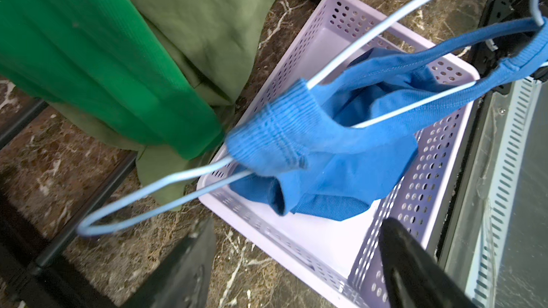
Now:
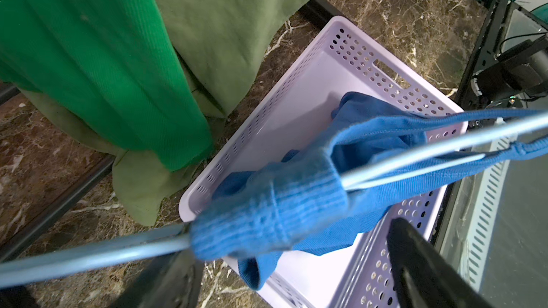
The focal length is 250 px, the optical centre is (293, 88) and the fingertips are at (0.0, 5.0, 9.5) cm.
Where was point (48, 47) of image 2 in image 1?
[56, 58]
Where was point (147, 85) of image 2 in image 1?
[150, 83]
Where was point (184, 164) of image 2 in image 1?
[199, 152]
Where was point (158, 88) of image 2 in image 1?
[161, 84]
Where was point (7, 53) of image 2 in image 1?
[26, 70]
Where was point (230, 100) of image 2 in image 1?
[233, 87]
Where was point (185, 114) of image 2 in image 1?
[191, 106]
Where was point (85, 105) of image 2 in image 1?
[104, 109]
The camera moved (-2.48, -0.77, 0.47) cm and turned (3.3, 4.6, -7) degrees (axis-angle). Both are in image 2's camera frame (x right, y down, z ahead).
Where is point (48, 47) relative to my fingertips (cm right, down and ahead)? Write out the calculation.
Match in image 1: (56, 58)
Lens distortion: small
Without the rotation = (56, 58) rotated by (-3.3, -4.6, 7) degrees = (22, 39)
Disparity in x = 22 − 48 = -26 px
Pixels from centre = 22 − 293 = -271 px
Depth = (focal length × move right − pixels from centre × move ahead) / disparity = (250 × (-2.48) − (-271) × 0.47) / (-26) = (-620 − (-127.37)) / (-26) = -492.63 / (-26) = 18.9 cm
Right of the camera ≈ -18.6 cm
Down from the camera ≈ -2.9 cm
Offset = (right, down, depth) − fingertips = (-18.6, -2.9, 18.9) − (0.0, 5.0, 9.5) = (-18.6, -7.9, 9.4) cm
If I closed now, would that point be between the fingertips? no
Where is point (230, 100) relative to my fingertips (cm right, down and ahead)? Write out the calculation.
Match in image 1: (233, 87)
Lens distortion: small
Without the rotation = (233, 87) rotated by (-3.3, -4.6, 7) degrees = (211, 93)
Disparity in x = 211 − 230 = -19 px
Pixels from centre = 211 − 293 = -82 px
Depth = (focal length × move right − pixels from centre × move ahead) / disparity = (250 × (-2.48) − (-82) × 0.47) / (-19) = (-620 − (-38.54)) / (-19) = -581.46 / (-19) = 30.6 cm
Right of the camera = (x − centre x) × depth / focal length = (230 − 293) × 30.6 / 250 = -7.7 cm
Down from the camera = (y − centre y) × depth / focal length = (100 − 88) × 30.6 / 250 = 1.5 cm
Offset = (right, down, depth) − fingertips = (-7.7, 1.5, 30.6) − (0.0, 5.0, 9.5) = (-7.7, -3.5, 21.1) cm
If I closed now, would that point be between the fingertips? no
